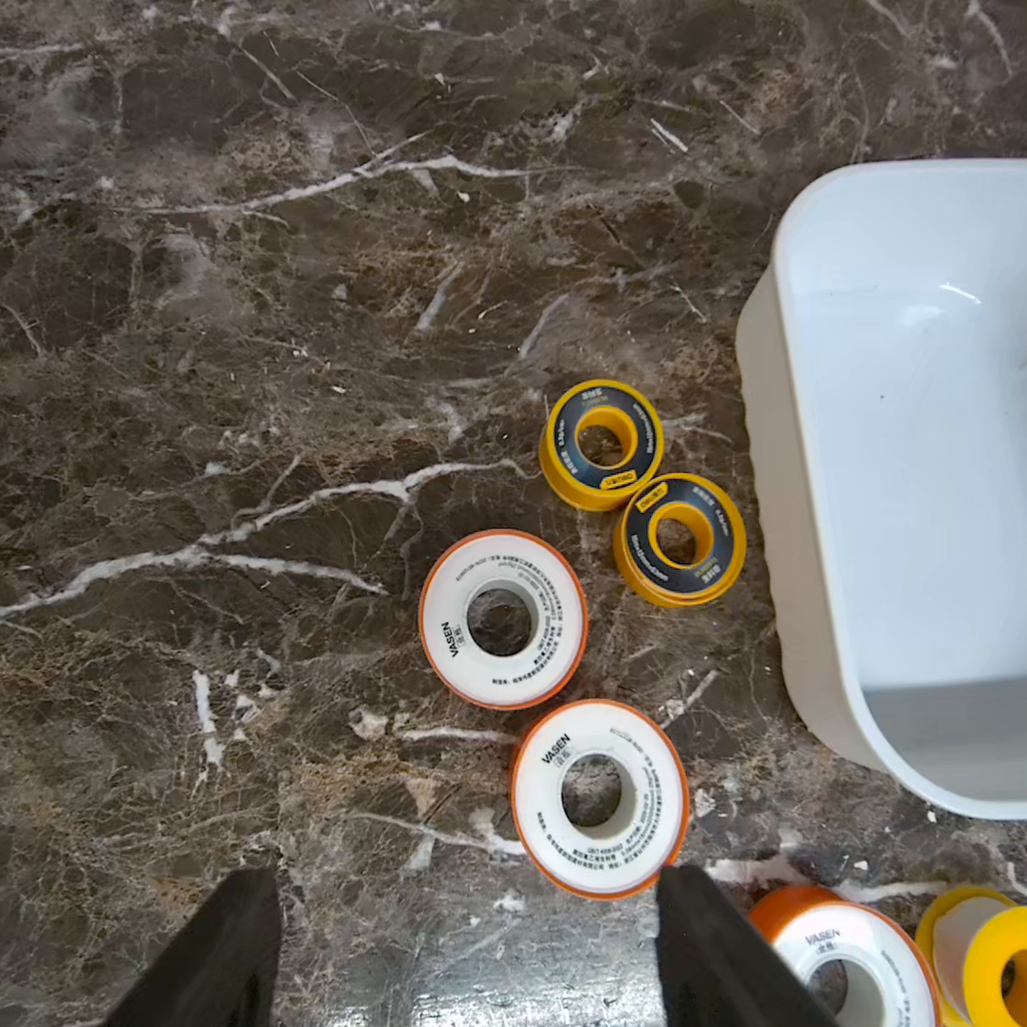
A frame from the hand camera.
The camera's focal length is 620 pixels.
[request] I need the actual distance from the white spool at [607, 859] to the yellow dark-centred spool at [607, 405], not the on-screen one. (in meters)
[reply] The straight-line distance between the white spool at [607, 859] and the yellow dark-centred spool at [607, 405] is 0.184 meters.
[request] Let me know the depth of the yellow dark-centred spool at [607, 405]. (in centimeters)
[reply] Measured from the camera, the yellow dark-centred spool at [607, 405] is 28.8 centimeters away.
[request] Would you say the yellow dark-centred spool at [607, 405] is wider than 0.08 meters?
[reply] No.
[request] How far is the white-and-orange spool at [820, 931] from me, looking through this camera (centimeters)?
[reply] The range from the camera to the white-and-orange spool at [820, 931] is 24.0 centimeters.
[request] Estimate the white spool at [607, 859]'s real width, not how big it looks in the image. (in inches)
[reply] The white spool at [607, 859] is roughly 2.8 inches across.
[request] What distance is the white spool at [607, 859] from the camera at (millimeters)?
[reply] From the viewpoint of this photo, the white spool at [607, 859] is 245 millimeters away.
